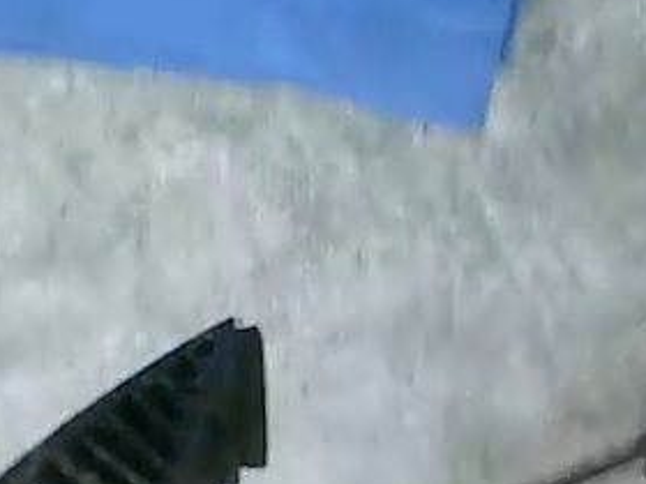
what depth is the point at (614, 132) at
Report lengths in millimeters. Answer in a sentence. That's 153 mm.
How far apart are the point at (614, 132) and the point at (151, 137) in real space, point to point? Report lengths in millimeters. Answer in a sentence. I get 69 mm.
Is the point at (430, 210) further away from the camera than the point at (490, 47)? Yep.
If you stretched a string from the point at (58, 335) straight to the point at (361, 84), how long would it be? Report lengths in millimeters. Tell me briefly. 75 mm
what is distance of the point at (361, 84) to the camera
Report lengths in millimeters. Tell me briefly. About 145 mm.
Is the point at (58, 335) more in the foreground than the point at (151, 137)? Nope.
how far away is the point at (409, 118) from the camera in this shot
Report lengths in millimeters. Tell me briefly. Depth: 148 mm.
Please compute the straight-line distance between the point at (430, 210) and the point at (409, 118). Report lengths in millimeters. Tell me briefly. approx 20 mm
